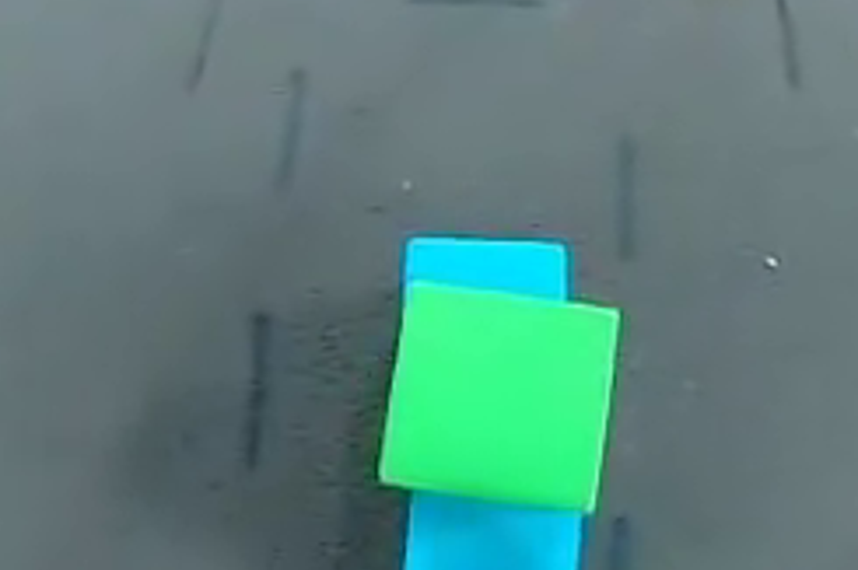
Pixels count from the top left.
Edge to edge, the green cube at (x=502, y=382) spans 0.030 m.
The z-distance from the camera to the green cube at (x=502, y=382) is 0.103 m.
